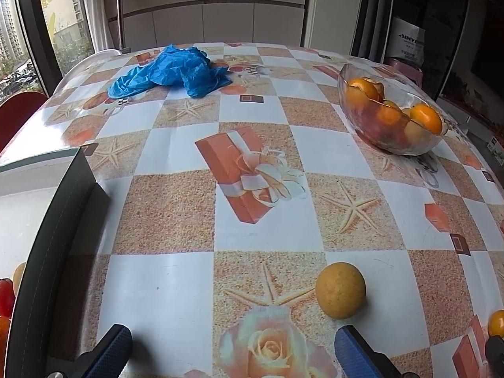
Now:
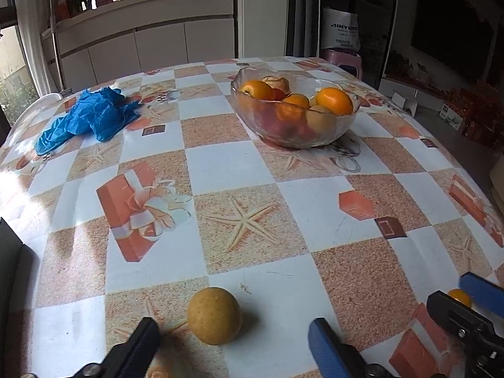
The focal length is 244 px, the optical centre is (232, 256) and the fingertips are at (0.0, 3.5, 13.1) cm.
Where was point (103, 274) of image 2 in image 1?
[211, 229]
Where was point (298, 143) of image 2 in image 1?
[393, 148]
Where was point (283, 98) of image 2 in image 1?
[383, 102]
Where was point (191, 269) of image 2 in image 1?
[308, 243]
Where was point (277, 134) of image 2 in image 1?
[377, 134]
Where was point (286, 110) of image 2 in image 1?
[388, 115]
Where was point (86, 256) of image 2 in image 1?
[187, 207]
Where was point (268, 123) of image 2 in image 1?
[371, 121]
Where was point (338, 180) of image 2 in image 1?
[423, 191]
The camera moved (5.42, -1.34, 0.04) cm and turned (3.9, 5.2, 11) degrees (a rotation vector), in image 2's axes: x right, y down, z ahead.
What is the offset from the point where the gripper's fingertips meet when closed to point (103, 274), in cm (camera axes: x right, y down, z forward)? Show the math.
Match in image 1: (211, 229)
Lens distortion: too large to triangulate
Estimated depth ≈ 13.7 cm
Right of the camera ≈ -8.1 cm
Down from the camera ≈ 1.1 cm
Offset = (right, down, depth) − fingertips = (-8.1, 1.1, 13.7) − (0.0, 3.5, 13.1) = (-8.1, -2.4, 0.6) cm
Between the fingers? no
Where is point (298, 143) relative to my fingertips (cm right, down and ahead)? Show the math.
Match in image 1: (393, 148)
Lens distortion: too large to triangulate
Estimated depth ≈ 18.9 cm
Right of the camera ≈ 5.7 cm
Down from the camera ≈ -9.8 cm
Offset = (right, down, depth) − fingertips = (5.7, -9.8, 18.9) − (0.0, 3.5, 13.1) = (5.7, -13.3, 5.8) cm
Between the fingers? no
